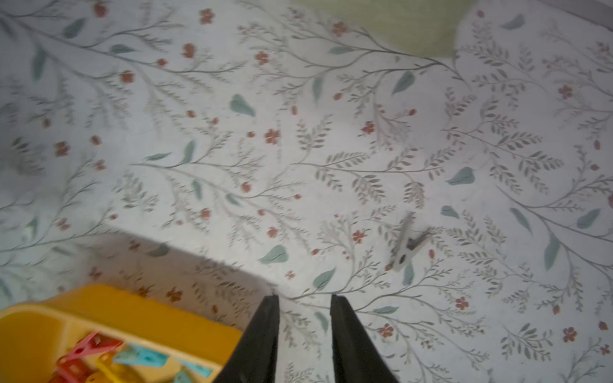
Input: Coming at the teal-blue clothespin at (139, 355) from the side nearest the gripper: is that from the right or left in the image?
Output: right
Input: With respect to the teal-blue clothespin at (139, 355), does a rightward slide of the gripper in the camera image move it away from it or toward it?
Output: away from it
